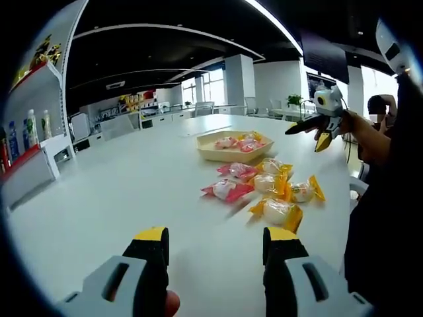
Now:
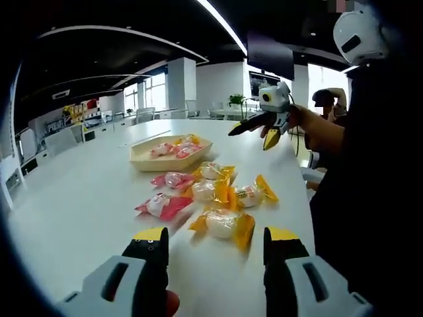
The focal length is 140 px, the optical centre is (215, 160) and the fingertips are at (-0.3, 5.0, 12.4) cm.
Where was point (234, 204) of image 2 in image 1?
[288, 197]
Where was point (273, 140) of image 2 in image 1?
[324, 144]
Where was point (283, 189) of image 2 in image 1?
[330, 191]
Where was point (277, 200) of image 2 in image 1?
[325, 200]
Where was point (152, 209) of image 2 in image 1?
[218, 191]
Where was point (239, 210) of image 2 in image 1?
[292, 202]
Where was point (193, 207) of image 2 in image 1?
[253, 194]
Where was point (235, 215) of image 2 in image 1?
[289, 205]
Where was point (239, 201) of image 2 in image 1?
[293, 195]
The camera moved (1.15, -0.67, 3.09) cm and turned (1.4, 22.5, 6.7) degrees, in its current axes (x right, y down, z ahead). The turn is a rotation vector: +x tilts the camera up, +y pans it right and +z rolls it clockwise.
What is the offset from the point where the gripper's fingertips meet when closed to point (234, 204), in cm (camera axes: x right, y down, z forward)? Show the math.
In image 1: (288, 197)
Lens distortion: too large to triangulate
Depth ≈ 16.2 cm
Right of the camera = (x − centre x) × depth / focal length = (234 − 215) × 16.2 / 140 = 2.2 cm
Down from the camera = (y − centre y) × depth / focal length = (204 − 160) × 16.2 / 140 = 5.1 cm
From the fingertips = (right, down, depth) − fingertips = (2.2, 5.1, 16.2) − (-0.3, 5.0, 12.4) = (2.5, 0.1, 3.8) cm
Between the fingers? no
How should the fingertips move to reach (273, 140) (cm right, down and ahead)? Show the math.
In image 1: (324, 144)
Lens distortion: too large to triangulate
Depth ≈ 28.5 cm
Right of the camera ≈ 12.6 cm
Down from the camera ≈ -4.3 cm
From the fingertips = (right, down, depth) − fingertips = (12.6, -4.3, 28.5) − (-0.3, 5.0, 12.4) = (12.9, -9.3, 16.1) cm
Between the fingers? no
